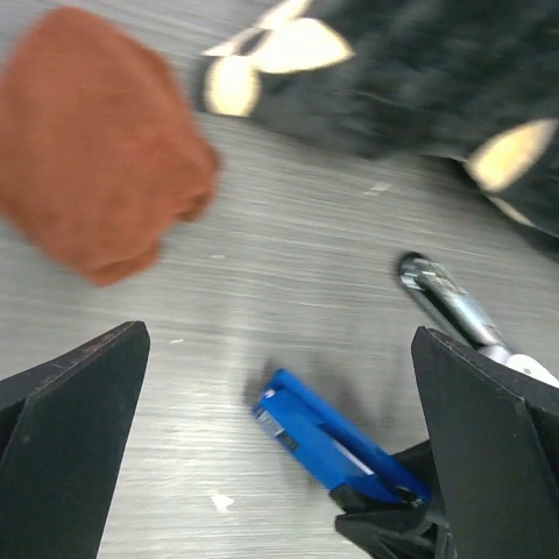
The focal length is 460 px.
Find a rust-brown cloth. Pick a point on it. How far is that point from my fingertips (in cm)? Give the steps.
Where the fingertips would meet: at (278, 333), depth ≈ 14.9 cm
Rust-brown cloth: at (84, 148), depth ≈ 27.7 cm
Ahead = object depth - fingertip depth = 27.7 - 14.9 = 12.8 cm
Right of the fingertips ≈ -12.1 cm
Down from the fingertips ≈ -9.8 cm
Distance = sqrt(ahead^2 + right^2 + down^2) = sqrt(12.8^2 + (-12.1)^2 + (-9.8)^2) = 20.2 cm
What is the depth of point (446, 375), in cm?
11.9
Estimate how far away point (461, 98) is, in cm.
31.8
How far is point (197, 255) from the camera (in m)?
0.36
